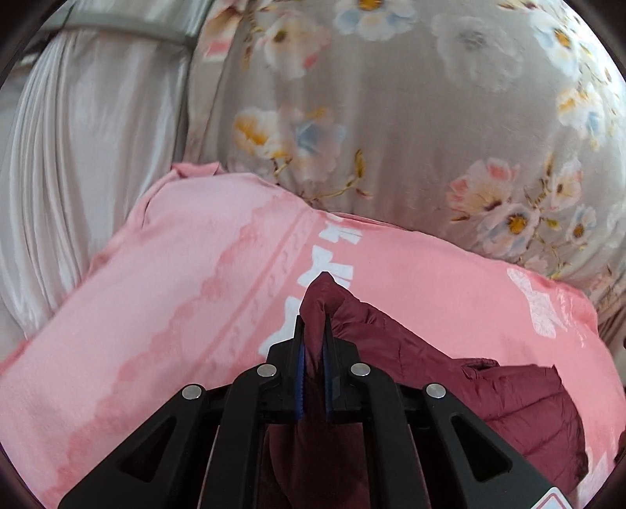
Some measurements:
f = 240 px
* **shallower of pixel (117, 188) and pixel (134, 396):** pixel (134, 396)
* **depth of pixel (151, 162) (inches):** 16
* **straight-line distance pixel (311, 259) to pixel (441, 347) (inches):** 11
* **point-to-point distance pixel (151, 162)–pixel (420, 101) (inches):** 23
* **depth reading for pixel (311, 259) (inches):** 18
